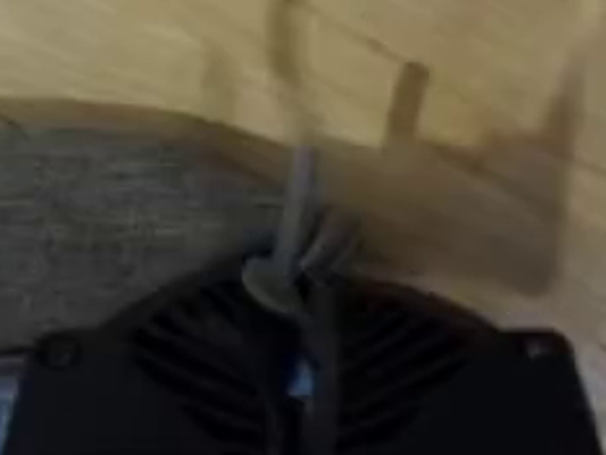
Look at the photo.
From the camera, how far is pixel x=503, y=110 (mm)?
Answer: 208 mm
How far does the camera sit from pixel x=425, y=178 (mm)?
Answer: 220 mm
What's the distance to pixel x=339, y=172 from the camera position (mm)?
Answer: 225 mm
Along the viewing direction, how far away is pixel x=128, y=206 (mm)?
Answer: 215 mm
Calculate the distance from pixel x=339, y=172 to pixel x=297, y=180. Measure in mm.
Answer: 11 mm
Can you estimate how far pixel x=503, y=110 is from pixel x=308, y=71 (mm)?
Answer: 45 mm
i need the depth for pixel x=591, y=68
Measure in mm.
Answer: 199 mm
